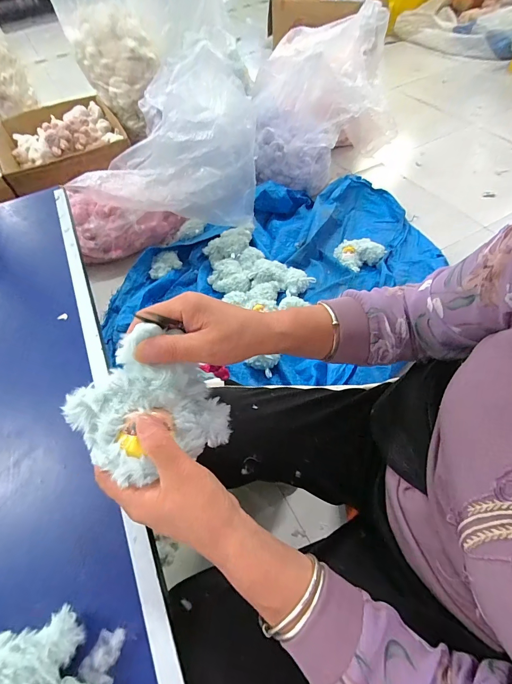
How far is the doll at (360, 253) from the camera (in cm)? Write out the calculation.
Edge pixels: (333, 254), (385, 254)
Actual span: about 19.5 cm
Span in the image = 385 - 333 = 52 px
Focal length: about 330 px
Depth = focal length * actual span / span in the image = 330 * 19.5 / 52 = 123.8 cm
